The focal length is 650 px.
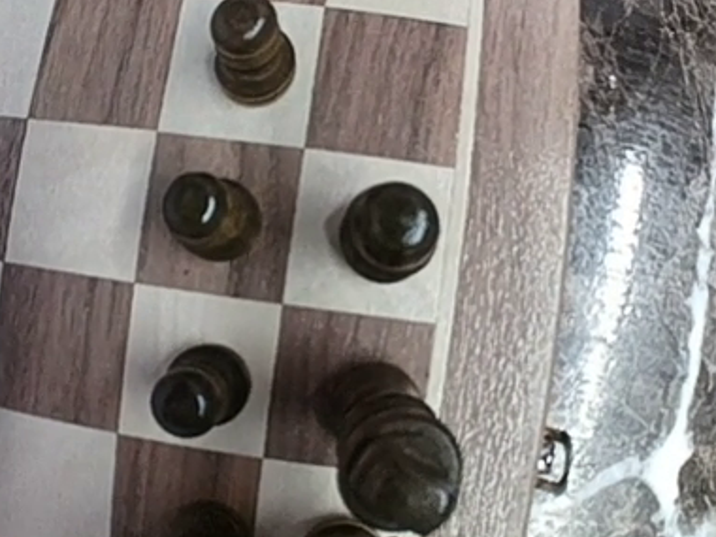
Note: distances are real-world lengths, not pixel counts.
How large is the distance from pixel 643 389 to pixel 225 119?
0.118 meters

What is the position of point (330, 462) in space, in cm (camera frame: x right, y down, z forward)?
(-0.5, 3.8, 12.3)

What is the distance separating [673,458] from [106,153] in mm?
154

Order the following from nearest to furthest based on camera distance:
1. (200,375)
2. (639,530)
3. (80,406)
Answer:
(200,375) → (80,406) → (639,530)

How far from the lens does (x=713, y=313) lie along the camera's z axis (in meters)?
0.152

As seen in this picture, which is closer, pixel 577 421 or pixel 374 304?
pixel 374 304

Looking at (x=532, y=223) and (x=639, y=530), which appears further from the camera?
(x=639, y=530)

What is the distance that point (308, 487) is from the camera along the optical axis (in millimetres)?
122

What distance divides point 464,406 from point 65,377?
0.080 meters

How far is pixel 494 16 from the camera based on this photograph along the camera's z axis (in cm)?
12.7

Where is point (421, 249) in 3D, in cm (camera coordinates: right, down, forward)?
(0.8, -0.2, 8.6)

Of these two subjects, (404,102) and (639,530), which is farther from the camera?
(639,530)

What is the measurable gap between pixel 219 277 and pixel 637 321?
0.333 feet

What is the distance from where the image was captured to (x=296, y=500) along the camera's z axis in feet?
0.401

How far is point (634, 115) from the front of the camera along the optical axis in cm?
15.3

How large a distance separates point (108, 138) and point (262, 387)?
0.059 m

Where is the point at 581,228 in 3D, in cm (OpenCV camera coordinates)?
(5.5, -0.9, 15.1)

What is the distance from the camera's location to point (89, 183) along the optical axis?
0.122m

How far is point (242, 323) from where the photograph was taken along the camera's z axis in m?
0.123

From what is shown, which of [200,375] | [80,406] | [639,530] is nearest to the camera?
[200,375]

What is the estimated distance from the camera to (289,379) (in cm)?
12.3

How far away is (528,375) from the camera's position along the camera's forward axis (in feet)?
0.412
